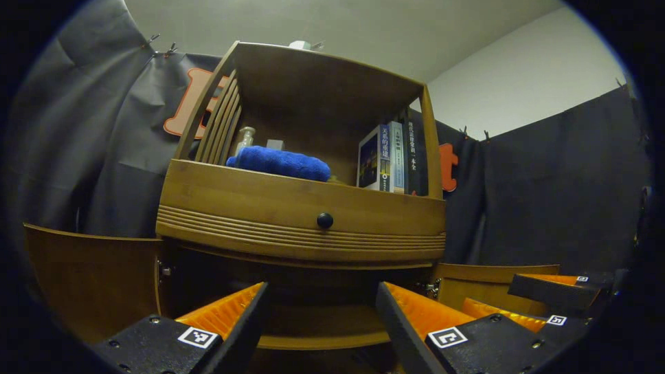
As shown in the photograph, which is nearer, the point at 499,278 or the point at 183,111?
the point at 499,278

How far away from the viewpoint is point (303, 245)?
32.8 cm

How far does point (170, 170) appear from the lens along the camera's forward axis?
294mm

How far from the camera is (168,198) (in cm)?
28.3

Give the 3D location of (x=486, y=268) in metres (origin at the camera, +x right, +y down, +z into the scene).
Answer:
(0.245, 0.149, 0.266)

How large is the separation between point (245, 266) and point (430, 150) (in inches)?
24.88

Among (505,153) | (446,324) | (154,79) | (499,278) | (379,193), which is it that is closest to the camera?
(446,324)

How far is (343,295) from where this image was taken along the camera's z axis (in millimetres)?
654

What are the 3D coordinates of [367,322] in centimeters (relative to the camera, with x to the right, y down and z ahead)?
(9.6, 40.4, 47.0)

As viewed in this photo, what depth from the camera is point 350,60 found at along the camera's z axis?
535 millimetres

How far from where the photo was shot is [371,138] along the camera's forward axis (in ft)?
2.213

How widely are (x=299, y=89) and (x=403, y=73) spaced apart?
62.96 inches

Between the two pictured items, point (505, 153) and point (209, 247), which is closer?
point (209, 247)

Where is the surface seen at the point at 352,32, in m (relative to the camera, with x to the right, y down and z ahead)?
(0.170, -1.393, 1.346)

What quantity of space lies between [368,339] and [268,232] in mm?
349

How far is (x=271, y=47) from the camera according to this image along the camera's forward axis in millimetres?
494

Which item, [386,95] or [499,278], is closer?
[499,278]

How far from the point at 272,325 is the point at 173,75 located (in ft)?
3.603

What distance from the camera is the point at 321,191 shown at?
1.171ft

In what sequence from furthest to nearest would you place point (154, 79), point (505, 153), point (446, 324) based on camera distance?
point (505, 153) → point (154, 79) → point (446, 324)

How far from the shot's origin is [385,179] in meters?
0.558

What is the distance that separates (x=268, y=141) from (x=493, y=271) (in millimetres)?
715

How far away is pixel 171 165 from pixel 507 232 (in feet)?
3.931
